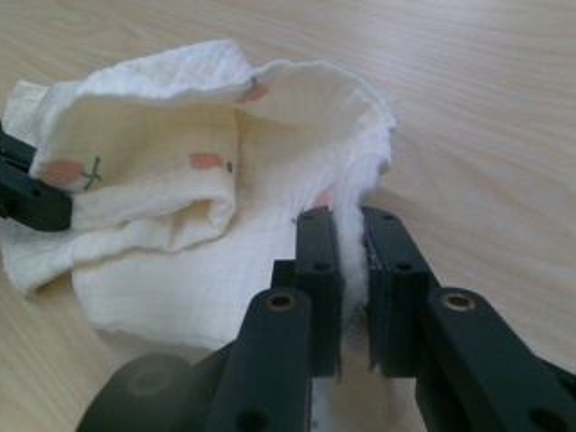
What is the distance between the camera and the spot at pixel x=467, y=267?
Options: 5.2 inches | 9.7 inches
5.2 inches
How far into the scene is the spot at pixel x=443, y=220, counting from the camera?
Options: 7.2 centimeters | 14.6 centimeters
14.6 centimeters
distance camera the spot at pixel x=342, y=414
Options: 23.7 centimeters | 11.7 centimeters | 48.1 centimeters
11.7 centimeters
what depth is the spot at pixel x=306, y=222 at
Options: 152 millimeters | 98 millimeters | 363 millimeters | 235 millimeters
98 millimeters
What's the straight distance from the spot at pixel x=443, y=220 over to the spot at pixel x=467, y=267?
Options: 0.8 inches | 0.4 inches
0.8 inches
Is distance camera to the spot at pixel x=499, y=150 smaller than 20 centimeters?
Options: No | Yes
Yes
